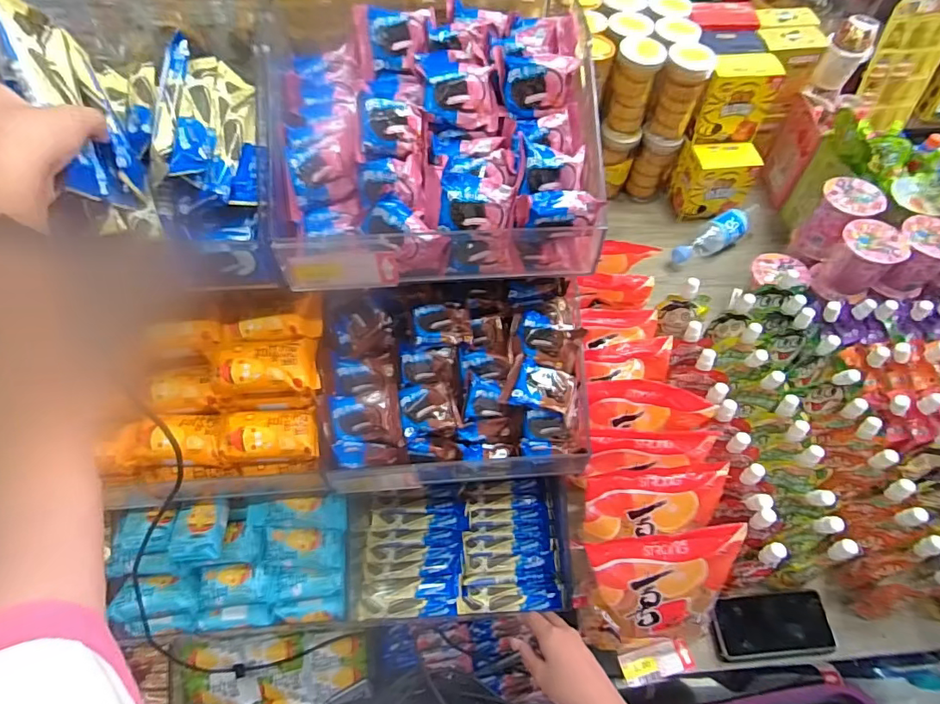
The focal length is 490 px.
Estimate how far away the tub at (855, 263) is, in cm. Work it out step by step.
Edges: (815, 291), (895, 227)
True span: about 16.7 cm
Span in pixels = sqrt((895 - 815)^2 + (291 - 227)^2) = 102 px
Distance = focal length * true span / span in pixels = 490 * 16.7 / 102 = 80.2 cm
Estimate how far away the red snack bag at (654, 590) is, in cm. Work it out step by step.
Edges: (584, 561), (746, 539)
True span: about 19.6 cm
Span in pixels = sqrt((746 - 584)^2 + (561 - 539)^2) = 163 px
Distance = focal length * true span / span in pixels = 490 * 19.6 / 163 = 58.9 cm
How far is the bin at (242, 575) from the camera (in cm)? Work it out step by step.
Edges: (107, 571), (347, 555)
True span: about 31.1 cm
Span in pixels = sqrt((347 - 107)^2 + (571 - 555)^2) = 241 px
Distance = focal length * true span / span in pixels = 490 * 31.1 / 241 = 63.2 cm
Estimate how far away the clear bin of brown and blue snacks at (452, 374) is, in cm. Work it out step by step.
Edges: (322, 374), (583, 374)
True span: about 29.4 cm
Span in pixels = 583 - 322 = 261 px
Distance = focal length * true span / span in pixels = 490 * 29.4 / 261 = 55.2 cm
